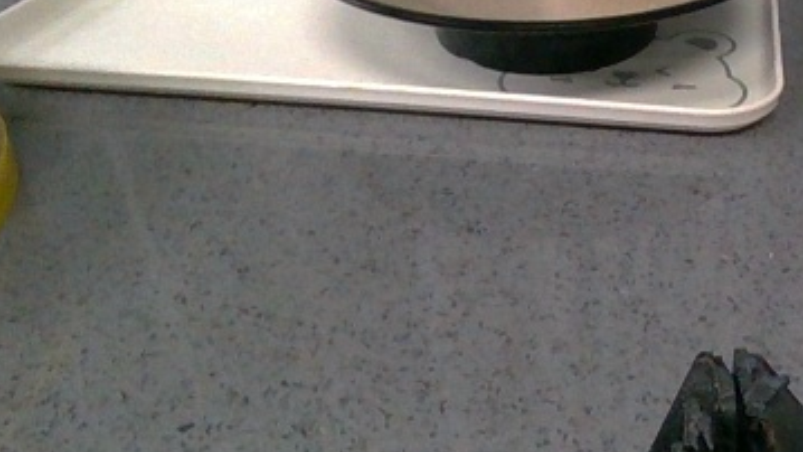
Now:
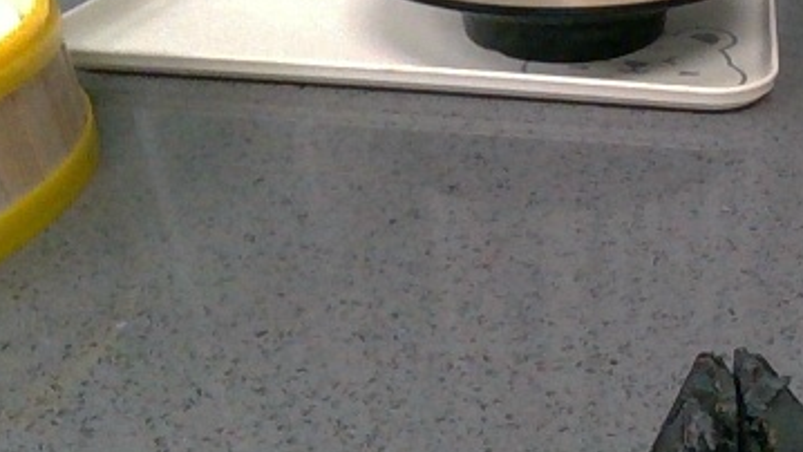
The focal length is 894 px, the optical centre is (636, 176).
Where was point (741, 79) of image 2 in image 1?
[741, 94]
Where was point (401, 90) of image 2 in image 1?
[363, 109]
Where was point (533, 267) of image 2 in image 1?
[505, 335]
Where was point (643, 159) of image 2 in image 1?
[632, 194]
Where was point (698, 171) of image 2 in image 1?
[695, 208]
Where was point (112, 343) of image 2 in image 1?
[7, 443]
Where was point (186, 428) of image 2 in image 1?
out of view
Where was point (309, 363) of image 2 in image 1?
out of view
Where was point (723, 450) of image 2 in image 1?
on the gripper
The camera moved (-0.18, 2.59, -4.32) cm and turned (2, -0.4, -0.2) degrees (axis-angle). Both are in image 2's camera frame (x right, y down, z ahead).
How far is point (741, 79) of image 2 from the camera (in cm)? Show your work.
Match in image 1: (741, 94)
Lens distortion: small
Without the rotation = (741, 94) rotated by (-2, 0.4, 0.2) degrees = (747, 126)
Parallax in y = 126 - 79 = 47 px
Pixels from centre = 126 - 176 = -50 px
Depth = (focal length * move down - pixels from centre * move ahead) / parallax = (894 * 2.59 - (-50) * (-4.32)) / 47 = (2315.46 - 216) / 47 = 2099.46 / 47 = 44.7 cm
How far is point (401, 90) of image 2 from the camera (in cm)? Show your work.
Match in image 1: (363, 109)
Lens distortion: small
Without the rotation = (363, 109) rotated by (-2, 0.4, 0.2) degrees = (371, 139)
Parallax in y = 139 - 90 = 49 px
Pixels from centre = 139 - 176 = -37 px
Depth = (focal length * move down - pixels from centre * move ahead) / parallax = (894 * 2.59 - (-37) * (-4.32)) / 49 = (2315.46 - 159.84) / 49 = 2155.62 / 49 = 44.0 cm
